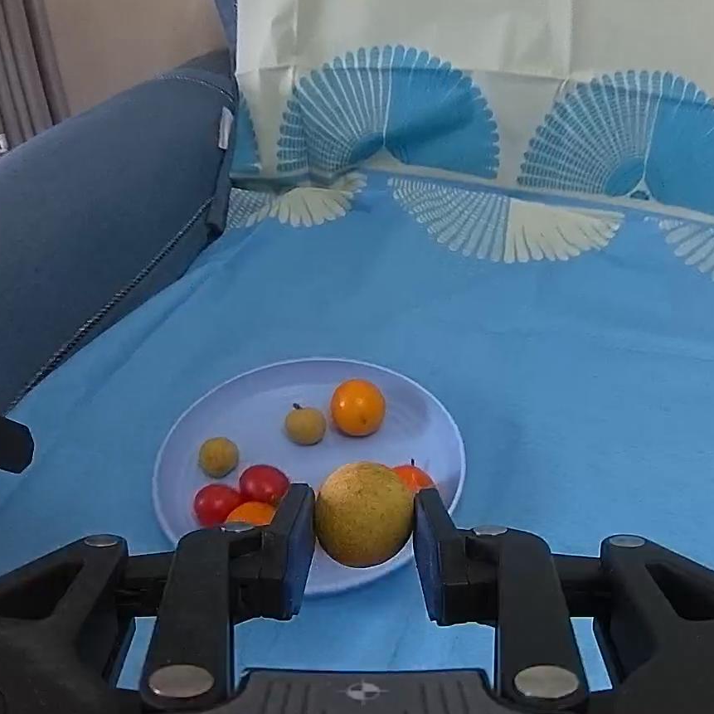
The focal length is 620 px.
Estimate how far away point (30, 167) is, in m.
0.491
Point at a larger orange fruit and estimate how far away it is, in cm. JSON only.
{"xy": [356, 404], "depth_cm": 40.5}
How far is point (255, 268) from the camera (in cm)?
59.5
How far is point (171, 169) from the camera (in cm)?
60.6
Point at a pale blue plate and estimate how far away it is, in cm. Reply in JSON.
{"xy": [245, 408], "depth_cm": 43.4}
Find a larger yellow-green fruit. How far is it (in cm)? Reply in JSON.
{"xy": [365, 505], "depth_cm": 12.4}
